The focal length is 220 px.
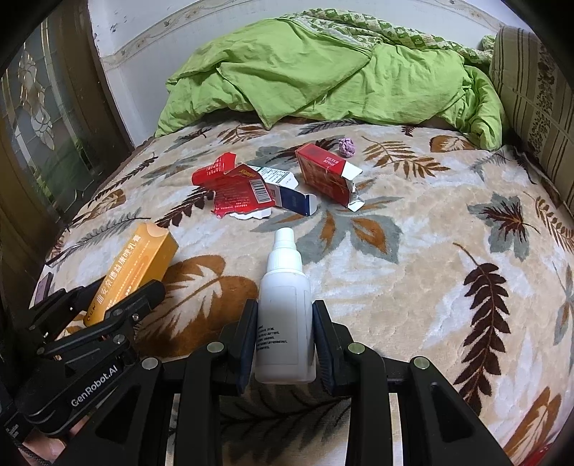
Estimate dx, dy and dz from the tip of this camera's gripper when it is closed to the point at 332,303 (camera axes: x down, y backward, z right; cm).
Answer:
(0.8, -4.0, 3.8)

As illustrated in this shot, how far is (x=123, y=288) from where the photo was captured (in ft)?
0.417

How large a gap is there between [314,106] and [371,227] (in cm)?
39.5

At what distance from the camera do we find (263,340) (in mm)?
97

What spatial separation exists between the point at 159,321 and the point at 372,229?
0.229 meters

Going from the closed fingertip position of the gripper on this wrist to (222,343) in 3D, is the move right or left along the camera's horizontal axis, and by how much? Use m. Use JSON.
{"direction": "left", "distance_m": 0.025}

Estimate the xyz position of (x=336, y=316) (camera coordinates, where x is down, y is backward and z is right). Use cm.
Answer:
(5.3, -16.1, 4.1)

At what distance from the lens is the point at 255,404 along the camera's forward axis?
0.397 feet

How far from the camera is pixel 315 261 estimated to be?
20.2 centimetres

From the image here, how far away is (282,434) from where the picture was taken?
4.11 inches

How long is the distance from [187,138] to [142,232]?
488 mm

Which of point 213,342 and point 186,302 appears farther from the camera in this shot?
point 186,302

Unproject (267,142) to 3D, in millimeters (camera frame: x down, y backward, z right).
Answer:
(-209, -402, -32)

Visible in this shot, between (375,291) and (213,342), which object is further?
(375,291)

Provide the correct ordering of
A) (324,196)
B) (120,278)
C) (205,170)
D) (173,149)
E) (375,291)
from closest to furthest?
(120,278)
(375,291)
(205,170)
(324,196)
(173,149)

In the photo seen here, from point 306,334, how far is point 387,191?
227 millimetres

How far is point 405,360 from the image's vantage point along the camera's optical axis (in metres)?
0.124

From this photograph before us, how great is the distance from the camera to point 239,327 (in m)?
0.091

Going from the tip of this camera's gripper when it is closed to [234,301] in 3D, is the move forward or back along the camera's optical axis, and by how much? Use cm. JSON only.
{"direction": "forward", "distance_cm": 5.5}

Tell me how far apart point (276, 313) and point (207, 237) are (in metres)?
0.174

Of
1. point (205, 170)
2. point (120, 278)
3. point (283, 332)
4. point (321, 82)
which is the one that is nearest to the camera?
point (283, 332)

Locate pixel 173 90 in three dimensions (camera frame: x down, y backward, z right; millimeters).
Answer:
(-546, -548, -382)

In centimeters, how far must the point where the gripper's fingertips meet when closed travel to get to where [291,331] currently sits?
3.3

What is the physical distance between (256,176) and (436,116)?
0.555 m

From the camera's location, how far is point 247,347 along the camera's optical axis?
82mm

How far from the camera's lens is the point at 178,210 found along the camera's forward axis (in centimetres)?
29.0

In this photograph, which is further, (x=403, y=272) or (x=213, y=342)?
(x=403, y=272)
